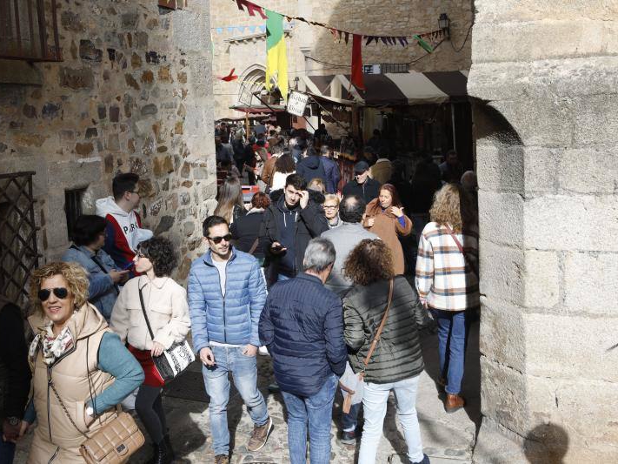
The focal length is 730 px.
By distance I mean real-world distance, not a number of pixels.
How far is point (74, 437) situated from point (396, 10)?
23610 mm

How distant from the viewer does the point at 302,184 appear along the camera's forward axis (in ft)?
21.5

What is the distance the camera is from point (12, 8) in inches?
212

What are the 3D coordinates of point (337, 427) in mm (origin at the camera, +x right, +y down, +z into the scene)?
(209, 1422, 5344)

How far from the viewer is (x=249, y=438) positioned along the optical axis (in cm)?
517

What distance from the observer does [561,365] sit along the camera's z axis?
165 inches

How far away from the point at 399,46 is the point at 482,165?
21777mm

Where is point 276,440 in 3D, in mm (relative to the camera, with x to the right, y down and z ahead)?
(-229, 1480, 5208)

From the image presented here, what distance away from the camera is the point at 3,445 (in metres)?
3.72

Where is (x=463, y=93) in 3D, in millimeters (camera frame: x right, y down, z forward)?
(3270, -2922, 15511)

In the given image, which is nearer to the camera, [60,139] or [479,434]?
[479,434]

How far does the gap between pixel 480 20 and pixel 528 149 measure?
779 mm

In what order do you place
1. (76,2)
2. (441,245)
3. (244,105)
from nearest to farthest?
(441,245), (76,2), (244,105)

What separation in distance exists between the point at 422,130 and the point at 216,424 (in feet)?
44.1

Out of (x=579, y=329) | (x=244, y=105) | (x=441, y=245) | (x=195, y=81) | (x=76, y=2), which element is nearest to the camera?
(x=579, y=329)

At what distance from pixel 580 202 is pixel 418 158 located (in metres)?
12.6

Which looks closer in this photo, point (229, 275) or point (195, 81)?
point (229, 275)

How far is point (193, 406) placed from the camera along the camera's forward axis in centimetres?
586

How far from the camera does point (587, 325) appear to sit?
4.09 metres

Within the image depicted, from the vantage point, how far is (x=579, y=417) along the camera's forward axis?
4.20 metres

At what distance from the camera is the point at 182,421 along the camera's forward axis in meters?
5.58

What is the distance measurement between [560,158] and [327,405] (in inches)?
75.6

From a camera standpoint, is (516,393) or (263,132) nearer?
(516,393)
